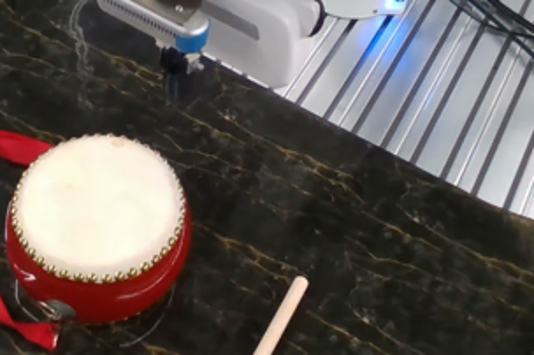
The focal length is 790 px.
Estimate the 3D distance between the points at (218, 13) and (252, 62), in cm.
4.3
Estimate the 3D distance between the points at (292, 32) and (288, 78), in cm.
4.3
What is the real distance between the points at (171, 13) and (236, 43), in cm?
5.6
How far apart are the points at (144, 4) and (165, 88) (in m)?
0.100
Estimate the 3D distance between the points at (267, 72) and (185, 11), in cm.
7.5
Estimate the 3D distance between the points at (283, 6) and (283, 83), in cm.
6.1
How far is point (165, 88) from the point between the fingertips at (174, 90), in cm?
1.4
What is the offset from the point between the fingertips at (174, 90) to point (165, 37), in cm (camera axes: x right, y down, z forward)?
-0.4, -4.1, -4.8
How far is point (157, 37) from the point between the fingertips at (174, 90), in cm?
7.0
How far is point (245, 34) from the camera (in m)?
0.560
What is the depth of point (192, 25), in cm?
58.1
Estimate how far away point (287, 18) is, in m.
0.535
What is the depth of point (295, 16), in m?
0.537
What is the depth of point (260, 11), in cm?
53.4
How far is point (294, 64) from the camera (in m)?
0.566
